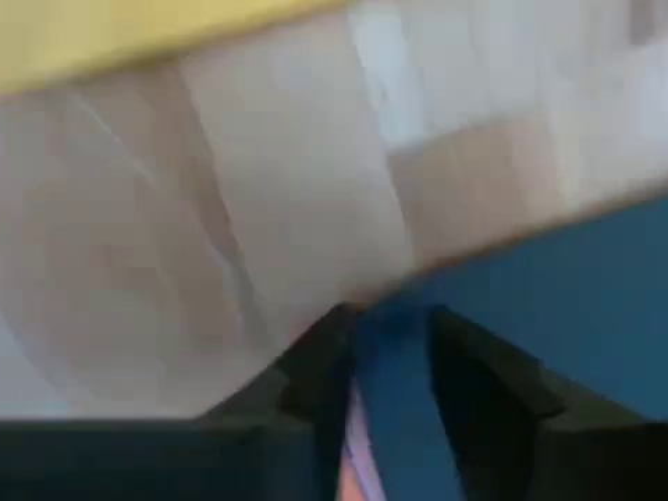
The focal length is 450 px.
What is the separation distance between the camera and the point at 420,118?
104 millimetres

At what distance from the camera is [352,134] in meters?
0.101

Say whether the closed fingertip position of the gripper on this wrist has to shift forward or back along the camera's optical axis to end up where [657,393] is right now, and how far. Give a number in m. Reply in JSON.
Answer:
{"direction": "forward", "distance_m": 0.027}

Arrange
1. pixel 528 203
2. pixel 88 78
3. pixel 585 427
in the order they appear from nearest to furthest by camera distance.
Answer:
pixel 585 427 < pixel 88 78 < pixel 528 203

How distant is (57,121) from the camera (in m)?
0.089

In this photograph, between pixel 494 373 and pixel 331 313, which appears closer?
pixel 494 373

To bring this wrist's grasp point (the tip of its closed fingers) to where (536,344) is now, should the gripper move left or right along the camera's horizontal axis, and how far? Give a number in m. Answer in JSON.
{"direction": "right", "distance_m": 0.041}

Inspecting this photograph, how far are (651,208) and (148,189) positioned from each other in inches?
5.10

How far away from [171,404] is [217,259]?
0.037m

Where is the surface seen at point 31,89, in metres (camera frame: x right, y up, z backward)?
(-0.056, 0.030, -0.086)

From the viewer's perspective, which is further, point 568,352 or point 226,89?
point 568,352

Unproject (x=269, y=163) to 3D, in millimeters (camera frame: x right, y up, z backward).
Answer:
(-14, 19, -99)

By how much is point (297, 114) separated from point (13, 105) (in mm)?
53

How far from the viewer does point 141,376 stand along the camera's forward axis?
0.105 m

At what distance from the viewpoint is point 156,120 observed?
3.63 inches

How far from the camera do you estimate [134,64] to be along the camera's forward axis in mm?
89

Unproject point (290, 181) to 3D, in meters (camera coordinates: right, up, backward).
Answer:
(-0.010, 0.015, -0.101)

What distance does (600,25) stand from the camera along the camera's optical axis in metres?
0.107

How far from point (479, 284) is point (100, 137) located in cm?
9.2

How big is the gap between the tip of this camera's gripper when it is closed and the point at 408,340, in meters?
0.007

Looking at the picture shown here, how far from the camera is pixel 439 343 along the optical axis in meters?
0.094

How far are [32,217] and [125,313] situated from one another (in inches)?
1.04

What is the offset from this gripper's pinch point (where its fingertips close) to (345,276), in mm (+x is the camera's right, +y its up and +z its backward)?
(-13, 13, -1)

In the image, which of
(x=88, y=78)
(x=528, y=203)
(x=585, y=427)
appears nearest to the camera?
(x=585, y=427)

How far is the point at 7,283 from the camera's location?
94 millimetres

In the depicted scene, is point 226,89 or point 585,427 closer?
point 585,427
